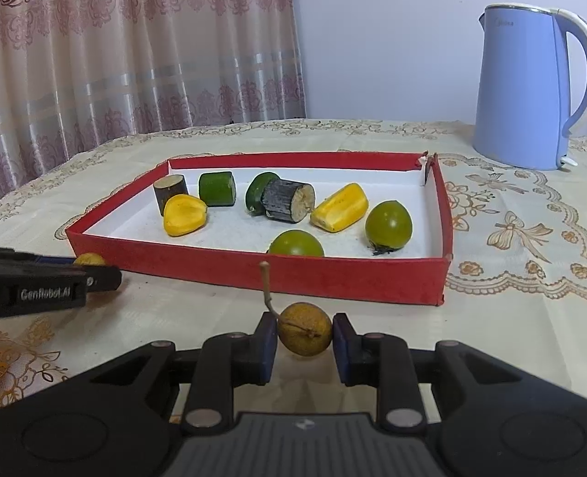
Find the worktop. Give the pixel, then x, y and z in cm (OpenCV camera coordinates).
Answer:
[520, 313], at (14.1, 4.7, 17.6)

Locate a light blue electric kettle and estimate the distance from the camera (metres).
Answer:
(529, 93), 0.345 metres

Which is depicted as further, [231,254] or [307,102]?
[307,102]

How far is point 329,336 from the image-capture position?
11.7 cm

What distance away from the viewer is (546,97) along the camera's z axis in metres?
0.334

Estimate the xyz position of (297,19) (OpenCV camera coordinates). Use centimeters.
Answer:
(1.1, -92.6, 123.7)

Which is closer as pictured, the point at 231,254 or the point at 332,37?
the point at 231,254

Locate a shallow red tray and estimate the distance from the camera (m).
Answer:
(341,279), 0.200 m

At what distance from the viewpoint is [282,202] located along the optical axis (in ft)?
0.948

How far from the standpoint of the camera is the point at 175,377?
79 millimetres

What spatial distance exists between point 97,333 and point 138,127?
968 millimetres

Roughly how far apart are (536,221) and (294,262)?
239mm

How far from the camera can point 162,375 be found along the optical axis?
0.235ft

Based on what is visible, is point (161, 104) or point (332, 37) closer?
point (161, 104)

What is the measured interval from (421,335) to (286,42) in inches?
55.98

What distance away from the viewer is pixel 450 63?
39.44 inches

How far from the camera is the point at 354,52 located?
3.883ft

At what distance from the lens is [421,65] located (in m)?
1.065

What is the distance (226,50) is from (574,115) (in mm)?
1166

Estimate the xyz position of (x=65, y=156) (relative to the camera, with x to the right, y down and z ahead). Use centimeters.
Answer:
(-68.2, -24.3, 83.7)
